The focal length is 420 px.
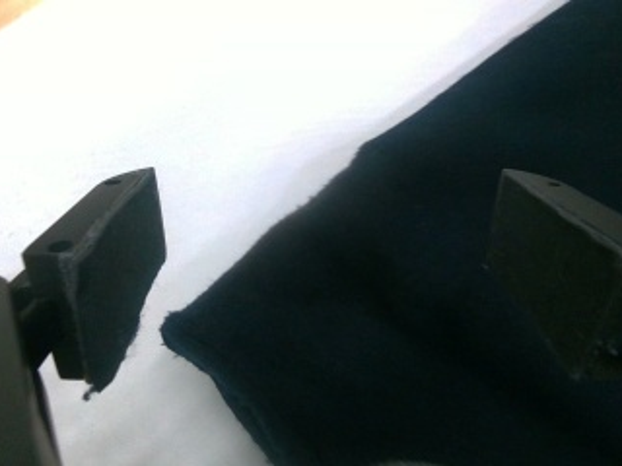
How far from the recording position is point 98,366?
0.08 meters

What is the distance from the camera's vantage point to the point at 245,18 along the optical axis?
7.93 inches

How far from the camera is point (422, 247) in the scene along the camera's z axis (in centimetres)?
15.9

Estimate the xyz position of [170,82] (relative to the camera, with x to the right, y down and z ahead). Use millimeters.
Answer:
(-65, -70, 192)

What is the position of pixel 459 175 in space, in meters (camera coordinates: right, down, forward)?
(0.059, -0.023, 0.170)

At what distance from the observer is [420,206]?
0.545 ft

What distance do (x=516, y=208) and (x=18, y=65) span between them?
0.22 metres

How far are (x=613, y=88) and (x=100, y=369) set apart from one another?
0.710 feet

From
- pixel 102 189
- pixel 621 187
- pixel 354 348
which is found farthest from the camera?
pixel 621 187

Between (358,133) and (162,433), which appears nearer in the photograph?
(162,433)

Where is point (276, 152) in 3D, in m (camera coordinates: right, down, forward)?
(-0.015, -0.035, 0.184)

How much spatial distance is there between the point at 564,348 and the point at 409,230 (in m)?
0.09

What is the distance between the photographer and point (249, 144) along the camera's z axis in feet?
0.61

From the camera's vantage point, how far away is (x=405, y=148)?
6.77 inches

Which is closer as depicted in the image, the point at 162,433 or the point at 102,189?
the point at 102,189

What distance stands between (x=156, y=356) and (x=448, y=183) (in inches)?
5.21

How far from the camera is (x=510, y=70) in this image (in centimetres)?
18.6

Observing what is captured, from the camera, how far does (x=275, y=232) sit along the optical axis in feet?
0.55

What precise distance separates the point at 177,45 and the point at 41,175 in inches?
3.39

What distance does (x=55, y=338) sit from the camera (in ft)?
0.23

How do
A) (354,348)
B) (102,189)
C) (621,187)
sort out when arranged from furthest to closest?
(621,187) > (354,348) > (102,189)

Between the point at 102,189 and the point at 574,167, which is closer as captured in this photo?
the point at 102,189

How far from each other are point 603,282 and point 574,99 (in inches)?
5.52
